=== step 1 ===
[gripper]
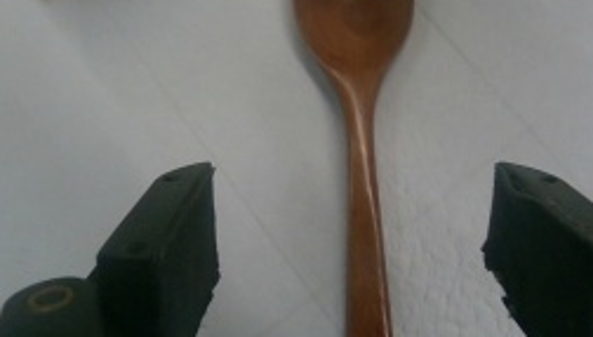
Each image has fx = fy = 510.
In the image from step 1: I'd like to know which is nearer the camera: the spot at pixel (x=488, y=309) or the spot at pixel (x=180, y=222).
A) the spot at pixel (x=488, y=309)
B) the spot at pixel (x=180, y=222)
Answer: B
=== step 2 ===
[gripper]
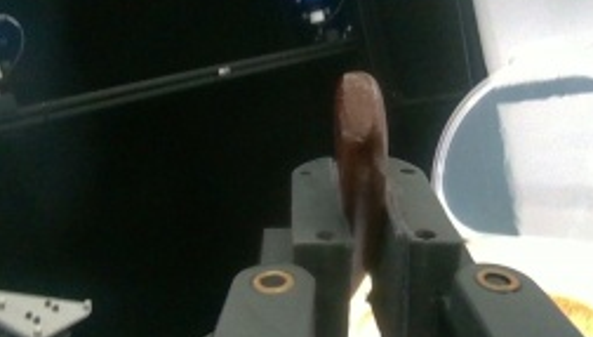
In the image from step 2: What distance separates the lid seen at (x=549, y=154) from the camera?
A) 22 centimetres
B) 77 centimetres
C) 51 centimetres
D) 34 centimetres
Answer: D
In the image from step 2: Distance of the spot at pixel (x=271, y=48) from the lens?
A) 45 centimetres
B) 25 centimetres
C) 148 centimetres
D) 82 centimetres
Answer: C
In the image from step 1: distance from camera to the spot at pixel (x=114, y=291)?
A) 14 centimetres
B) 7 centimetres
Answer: B
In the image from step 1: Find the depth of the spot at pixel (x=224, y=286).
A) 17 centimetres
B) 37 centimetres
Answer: A
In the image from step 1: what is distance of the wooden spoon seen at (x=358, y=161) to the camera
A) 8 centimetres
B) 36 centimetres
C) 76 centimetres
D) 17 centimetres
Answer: D
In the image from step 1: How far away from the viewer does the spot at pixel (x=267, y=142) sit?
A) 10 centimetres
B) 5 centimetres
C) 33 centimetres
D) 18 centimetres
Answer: D
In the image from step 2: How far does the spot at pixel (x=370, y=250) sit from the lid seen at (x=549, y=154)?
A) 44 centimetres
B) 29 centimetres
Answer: B
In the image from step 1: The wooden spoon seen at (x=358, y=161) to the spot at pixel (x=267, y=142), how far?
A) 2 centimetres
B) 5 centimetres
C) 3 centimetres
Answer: C
